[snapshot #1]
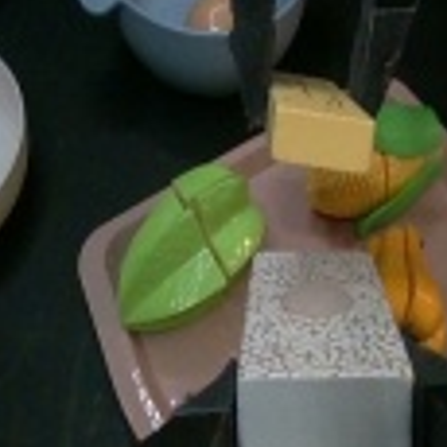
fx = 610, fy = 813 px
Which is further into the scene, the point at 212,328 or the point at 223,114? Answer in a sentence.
Of the point at 212,328 and the point at 223,114, the one with the larger depth is the point at 223,114.
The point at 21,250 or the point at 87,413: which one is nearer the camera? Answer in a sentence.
When the point at 21,250 and the point at 87,413 are compared by distance to the camera, the closer is the point at 87,413.
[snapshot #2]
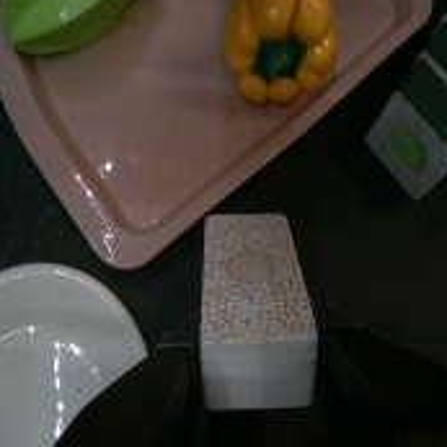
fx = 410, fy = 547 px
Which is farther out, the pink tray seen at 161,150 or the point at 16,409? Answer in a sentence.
Of the pink tray seen at 161,150 and the point at 16,409, the one with the larger depth is the pink tray seen at 161,150.
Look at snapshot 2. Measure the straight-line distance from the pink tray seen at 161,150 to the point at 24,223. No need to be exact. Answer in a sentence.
The distance from the pink tray seen at 161,150 to the point at 24,223 is 6 cm.
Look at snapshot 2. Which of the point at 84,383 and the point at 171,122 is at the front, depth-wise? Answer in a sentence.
Comparing the point at 84,383 with the point at 171,122, the nearer to the camera is the point at 84,383.
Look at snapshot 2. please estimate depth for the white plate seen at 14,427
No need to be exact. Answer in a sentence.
Measured from the camera, the white plate seen at 14,427 is 15 cm away.
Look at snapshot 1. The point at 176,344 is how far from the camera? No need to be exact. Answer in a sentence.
Measured from the camera, the point at 176,344 is 28 cm away.
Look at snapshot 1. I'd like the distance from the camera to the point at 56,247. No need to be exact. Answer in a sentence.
The range from the camera to the point at 56,247 is 32 cm.
